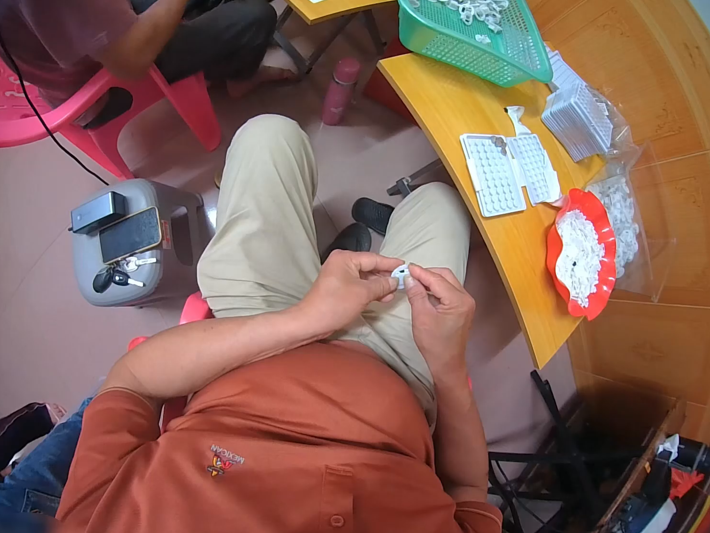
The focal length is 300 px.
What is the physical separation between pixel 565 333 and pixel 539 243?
20.0 centimetres

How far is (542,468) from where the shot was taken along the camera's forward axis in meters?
1.030

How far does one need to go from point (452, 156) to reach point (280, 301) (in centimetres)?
32.0

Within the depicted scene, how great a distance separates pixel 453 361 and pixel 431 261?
19.8 cm

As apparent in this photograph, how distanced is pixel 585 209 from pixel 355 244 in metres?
0.609

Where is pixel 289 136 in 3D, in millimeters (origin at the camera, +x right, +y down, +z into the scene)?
(-95, -188, 391)

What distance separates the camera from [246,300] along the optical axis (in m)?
0.361

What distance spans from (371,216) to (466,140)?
50.4 centimetres

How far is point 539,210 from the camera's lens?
44.6 cm

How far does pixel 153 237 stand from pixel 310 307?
38.8 cm

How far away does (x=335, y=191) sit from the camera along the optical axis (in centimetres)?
87.4

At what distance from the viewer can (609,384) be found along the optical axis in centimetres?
105.3

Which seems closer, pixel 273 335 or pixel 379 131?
pixel 273 335

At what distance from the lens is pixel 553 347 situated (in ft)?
1.499

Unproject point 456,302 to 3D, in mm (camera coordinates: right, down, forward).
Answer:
(110, 39, 306)

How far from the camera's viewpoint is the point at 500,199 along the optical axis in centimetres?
41.1

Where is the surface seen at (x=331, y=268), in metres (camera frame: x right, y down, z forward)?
(-0.025, 0.002, 0.317)

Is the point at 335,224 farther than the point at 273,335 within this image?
Yes

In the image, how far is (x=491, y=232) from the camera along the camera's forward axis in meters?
0.418

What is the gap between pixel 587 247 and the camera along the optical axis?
0.432 metres
